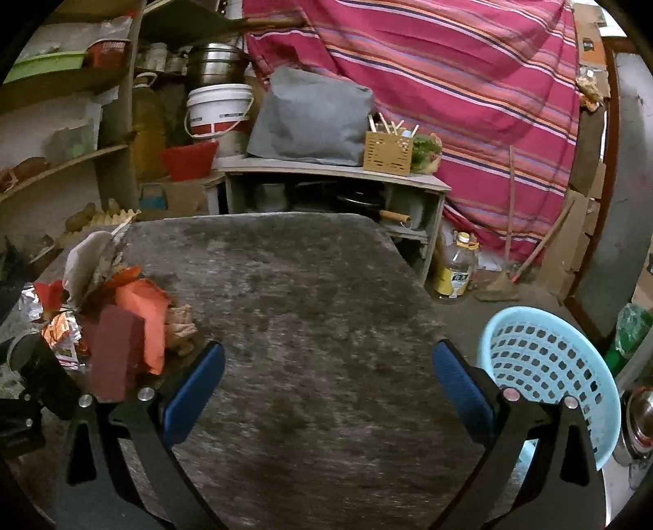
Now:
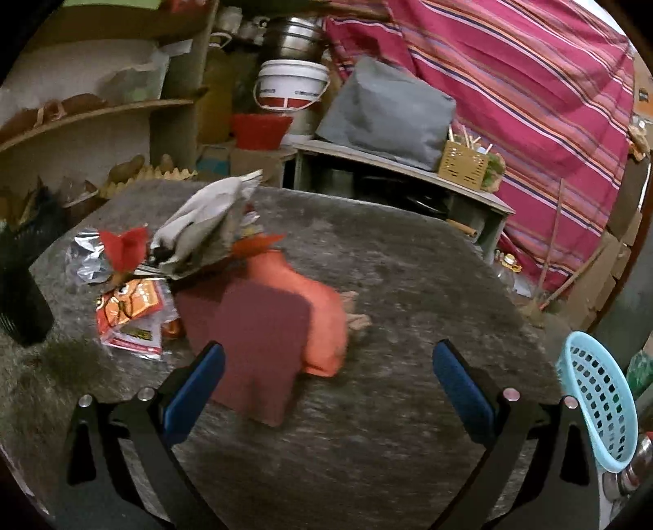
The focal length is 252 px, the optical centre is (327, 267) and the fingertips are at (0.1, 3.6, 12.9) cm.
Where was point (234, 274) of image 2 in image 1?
[108, 302]
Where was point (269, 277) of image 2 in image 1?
[124, 302]
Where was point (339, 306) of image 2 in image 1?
[163, 318]
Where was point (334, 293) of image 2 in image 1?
[163, 307]
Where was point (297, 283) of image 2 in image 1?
[140, 303]
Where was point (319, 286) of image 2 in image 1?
[153, 304]
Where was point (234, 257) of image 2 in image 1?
[110, 289]
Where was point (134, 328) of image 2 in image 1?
[59, 348]
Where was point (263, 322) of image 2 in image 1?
[115, 335]
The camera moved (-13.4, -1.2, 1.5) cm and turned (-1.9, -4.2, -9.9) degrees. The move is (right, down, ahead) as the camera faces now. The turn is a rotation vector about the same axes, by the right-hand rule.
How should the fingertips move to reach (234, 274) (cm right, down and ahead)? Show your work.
In image 1: (108, 302)
Lens distortion: too large to triangulate
Estimated depth ≈ 17.3 cm
Right of the camera ≈ -6.7 cm
Down from the camera ≈ 0.5 cm
Offset = (right, down, depth) - fingertips = (-6.7, 0.5, 17.3) - (0.1, 3.6, 12.9) = (-6.8, -3.1, 4.4) cm
Would closing now pinch that exact spot? no
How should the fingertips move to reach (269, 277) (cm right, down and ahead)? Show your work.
In image 1: (124, 302)
Lens distortion: too large to triangulate
Estimated depth ≈ 17.2 cm
Right of the camera = (x - centre x) · depth / focal length = (269 - 327) · 17.2 / 252 = -4.0 cm
Down from the camera = (y - centre y) · depth / focal length = (277 - 267) · 17.2 / 252 = 0.7 cm
Offset = (right, down, depth) - fingertips = (-4.0, 0.7, 17.2) - (0.1, 3.6, 12.9) = (-4.1, -2.9, 4.3) cm
Would closing now pinch that exact spot? no
